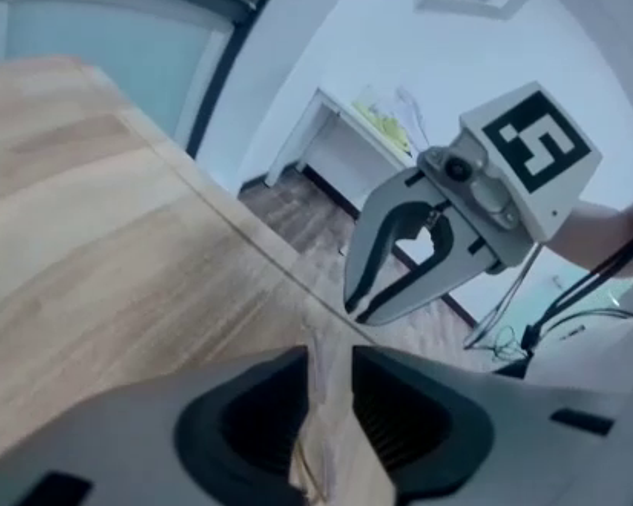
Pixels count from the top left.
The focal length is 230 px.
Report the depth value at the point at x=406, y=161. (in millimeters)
roughly 1136 mm
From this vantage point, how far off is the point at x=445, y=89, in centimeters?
roughly 127.2 cm
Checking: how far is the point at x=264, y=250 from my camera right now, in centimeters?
roughly 22.3 cm
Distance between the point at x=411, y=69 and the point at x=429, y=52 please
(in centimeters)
roughly 18.5 cm
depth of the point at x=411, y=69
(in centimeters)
roughly 127.2 cm
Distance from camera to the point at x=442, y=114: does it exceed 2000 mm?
no
